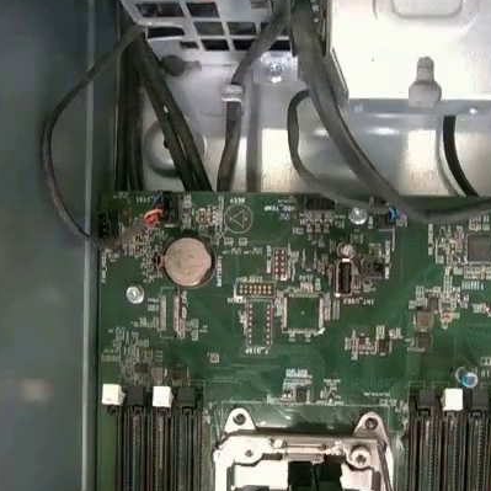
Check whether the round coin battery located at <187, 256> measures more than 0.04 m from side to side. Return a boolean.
False

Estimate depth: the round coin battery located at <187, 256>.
0.203 m

